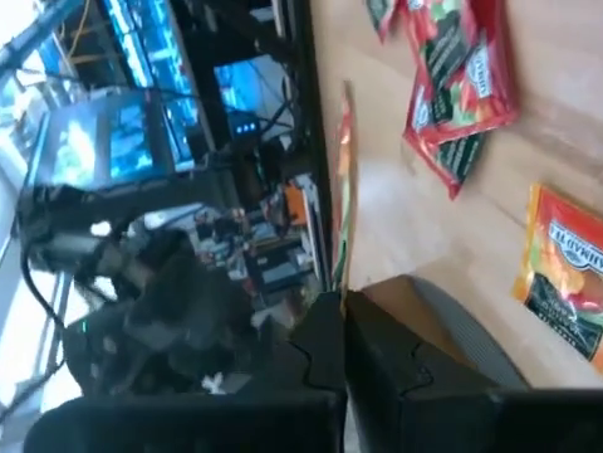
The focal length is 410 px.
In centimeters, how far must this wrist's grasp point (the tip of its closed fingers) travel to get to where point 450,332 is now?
26.8

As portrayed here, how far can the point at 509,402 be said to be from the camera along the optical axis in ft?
0.115

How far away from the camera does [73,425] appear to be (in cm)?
3.5

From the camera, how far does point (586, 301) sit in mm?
191

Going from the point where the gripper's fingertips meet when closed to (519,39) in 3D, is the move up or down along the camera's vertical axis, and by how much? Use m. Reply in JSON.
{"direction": "up", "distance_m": 0.106}

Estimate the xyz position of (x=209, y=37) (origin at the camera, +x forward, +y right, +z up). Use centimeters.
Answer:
(94.3, -21.4, 43.8)

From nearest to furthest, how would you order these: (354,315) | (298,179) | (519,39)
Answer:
(354,315)
(519,39)
(298,179)

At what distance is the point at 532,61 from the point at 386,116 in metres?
0.171

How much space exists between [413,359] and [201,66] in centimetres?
100.9

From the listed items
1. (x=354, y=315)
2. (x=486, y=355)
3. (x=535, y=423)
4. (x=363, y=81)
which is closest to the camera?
(x=535, y=423)

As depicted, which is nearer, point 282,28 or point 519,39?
point 519,39

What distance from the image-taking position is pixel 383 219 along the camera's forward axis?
424 mm

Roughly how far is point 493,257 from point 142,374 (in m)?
0.248

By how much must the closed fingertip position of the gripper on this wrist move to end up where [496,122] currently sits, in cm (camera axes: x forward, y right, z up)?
(9.8, 9.0, 7.3)

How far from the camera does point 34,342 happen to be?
2752 millimetres

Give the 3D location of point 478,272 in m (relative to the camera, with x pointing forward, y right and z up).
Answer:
(0.277, 0.120, -0.031)

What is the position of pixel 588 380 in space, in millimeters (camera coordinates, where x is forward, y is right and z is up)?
(206, 147, -79)

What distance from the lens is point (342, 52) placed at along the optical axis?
0.404 m

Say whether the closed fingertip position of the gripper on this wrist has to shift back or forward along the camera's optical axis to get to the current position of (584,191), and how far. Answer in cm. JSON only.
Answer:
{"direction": "forward", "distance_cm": 6.7}

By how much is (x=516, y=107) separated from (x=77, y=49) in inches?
129.84

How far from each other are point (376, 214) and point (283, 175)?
18.1 cm

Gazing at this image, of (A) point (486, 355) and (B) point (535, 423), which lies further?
(A) point (486, 355)

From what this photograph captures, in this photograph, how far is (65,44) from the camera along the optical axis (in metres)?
2.771

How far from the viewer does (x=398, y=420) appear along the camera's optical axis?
62 millimetres

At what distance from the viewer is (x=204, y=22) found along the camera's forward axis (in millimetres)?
946

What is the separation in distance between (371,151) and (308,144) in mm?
168
